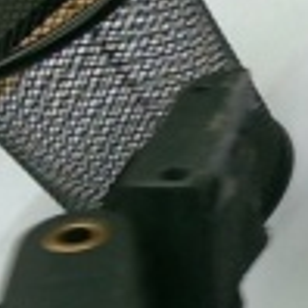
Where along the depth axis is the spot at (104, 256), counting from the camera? approx. 7.8 centimeters
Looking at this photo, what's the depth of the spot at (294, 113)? approx. 27.6 centimeters
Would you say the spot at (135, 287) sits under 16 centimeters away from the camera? yes
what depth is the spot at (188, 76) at approx. 20.5 centimeters
